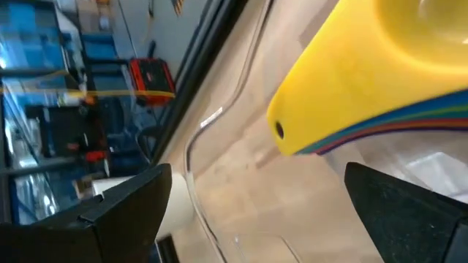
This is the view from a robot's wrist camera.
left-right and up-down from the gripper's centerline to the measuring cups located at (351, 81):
28 millimeters to the right, 43 millimeters up
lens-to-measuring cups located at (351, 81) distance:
81 millimeters
